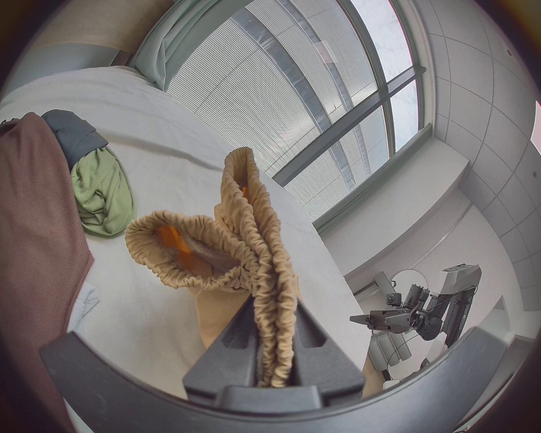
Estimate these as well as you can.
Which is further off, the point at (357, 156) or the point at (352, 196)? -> The point at (352, 196).
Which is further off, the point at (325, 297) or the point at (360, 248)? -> The point at (360, 248).
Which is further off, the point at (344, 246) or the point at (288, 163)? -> The point at (344, 246).
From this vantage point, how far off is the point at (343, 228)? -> ~1.99 meters.
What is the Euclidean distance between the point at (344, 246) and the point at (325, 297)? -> ~1.63 meters.
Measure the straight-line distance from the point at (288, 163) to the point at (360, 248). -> ~1.48 meters.
